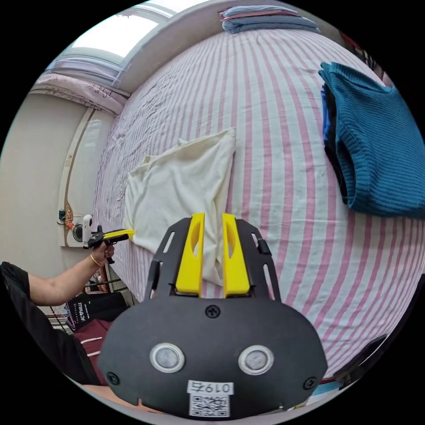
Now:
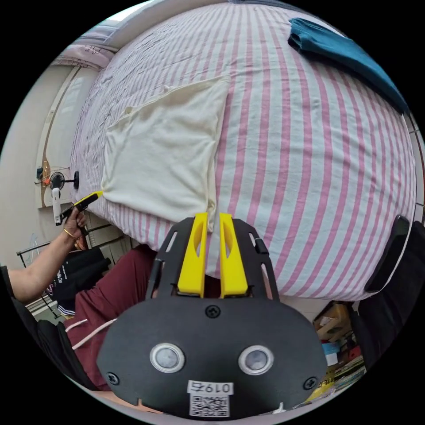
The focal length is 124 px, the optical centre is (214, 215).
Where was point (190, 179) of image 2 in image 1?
hidden
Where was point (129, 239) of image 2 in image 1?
hidden
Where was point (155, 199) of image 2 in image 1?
hidden
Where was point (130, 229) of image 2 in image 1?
hidden
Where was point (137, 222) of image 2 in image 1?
hidden
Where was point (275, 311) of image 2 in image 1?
on the gripper
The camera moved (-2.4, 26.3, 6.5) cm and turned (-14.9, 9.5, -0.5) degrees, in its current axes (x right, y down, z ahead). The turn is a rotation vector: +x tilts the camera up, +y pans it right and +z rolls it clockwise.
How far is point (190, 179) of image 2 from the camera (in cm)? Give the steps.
Same point in image 1: hidden, so can't triangulate
Estimated depth ≈ 21.4 cm
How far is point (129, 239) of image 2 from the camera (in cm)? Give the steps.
Same point in image 1: hidden, so can't triangulate
Estimated depth ≈ 130.9 cm
